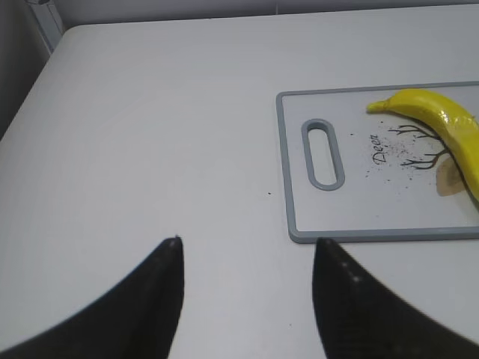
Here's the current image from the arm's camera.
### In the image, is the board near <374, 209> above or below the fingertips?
The board near <374, 209> appears above the fingertips in the image.

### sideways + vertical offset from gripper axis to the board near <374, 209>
You'd move 13.4 cm to the right and 10.2 cm down.

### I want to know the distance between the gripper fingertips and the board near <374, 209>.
I estimate 29.6 cm.

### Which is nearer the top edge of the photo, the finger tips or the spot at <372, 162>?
The spot at <372, 162> is nearer the top of the photo than the finger tips.

